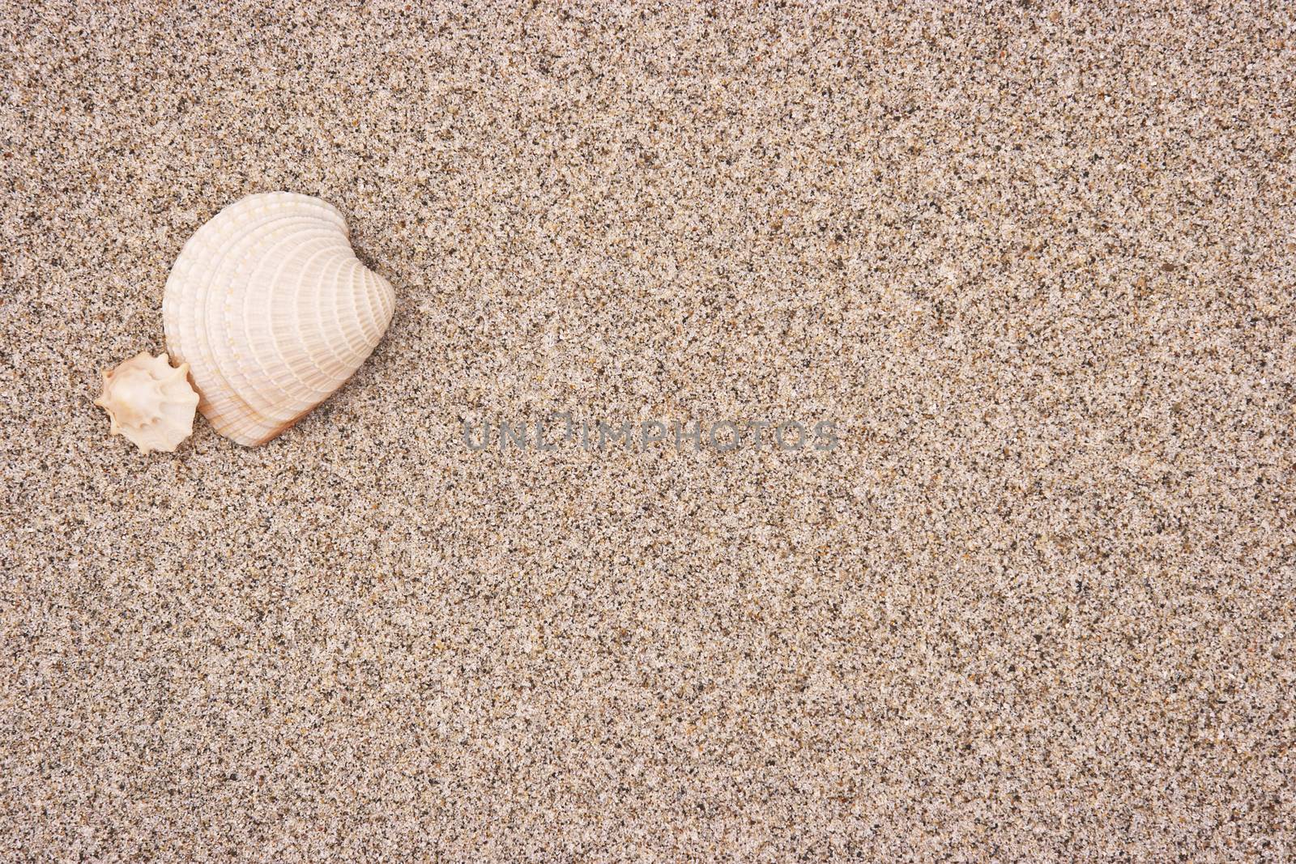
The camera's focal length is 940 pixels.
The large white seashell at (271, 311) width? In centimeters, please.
Roughly 5.0 centimetres.
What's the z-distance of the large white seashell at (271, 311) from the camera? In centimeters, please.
Roughly 18.5 centimetres.
